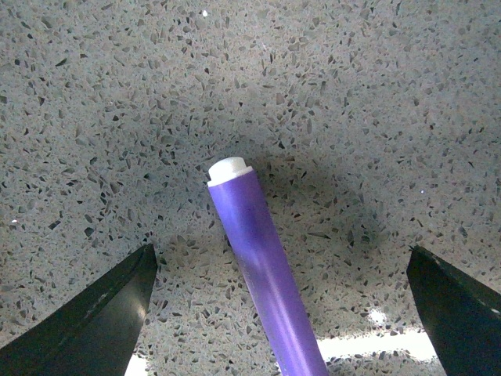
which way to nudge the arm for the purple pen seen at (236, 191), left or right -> left
